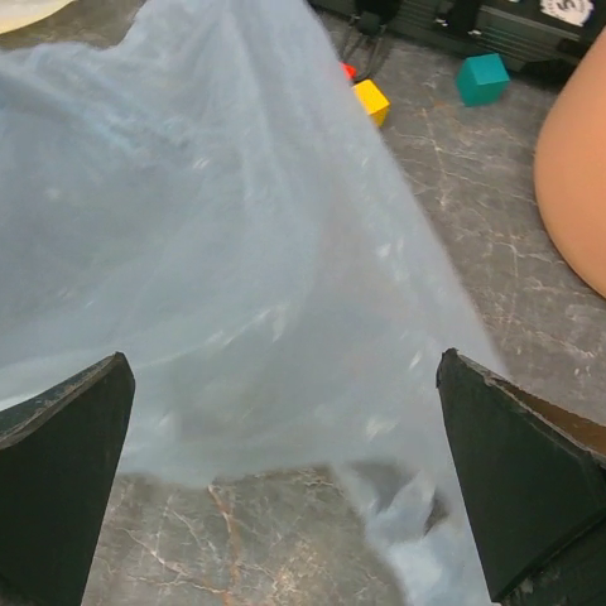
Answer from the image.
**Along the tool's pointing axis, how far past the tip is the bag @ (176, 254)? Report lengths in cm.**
13.5 cm

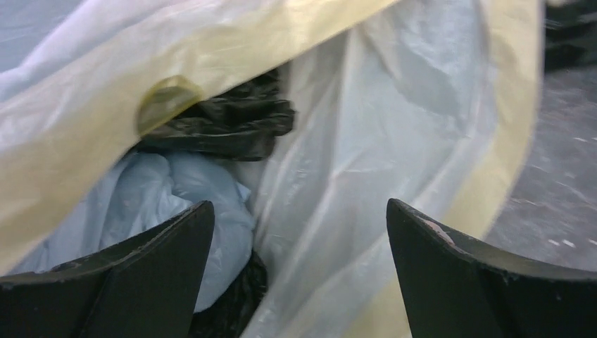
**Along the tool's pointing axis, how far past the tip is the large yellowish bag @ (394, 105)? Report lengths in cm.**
8.7 cm

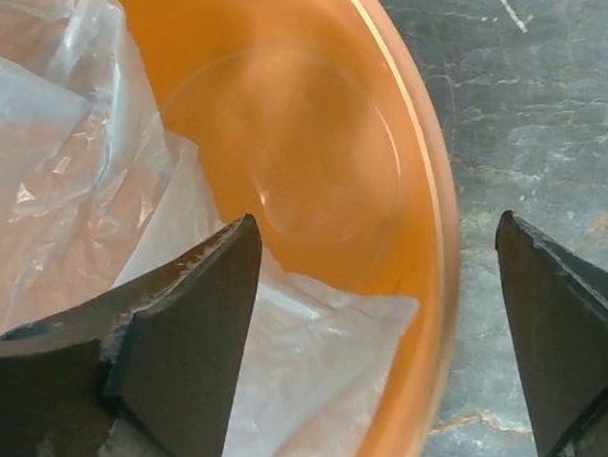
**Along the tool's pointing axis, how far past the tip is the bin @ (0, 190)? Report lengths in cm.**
3.4 cm

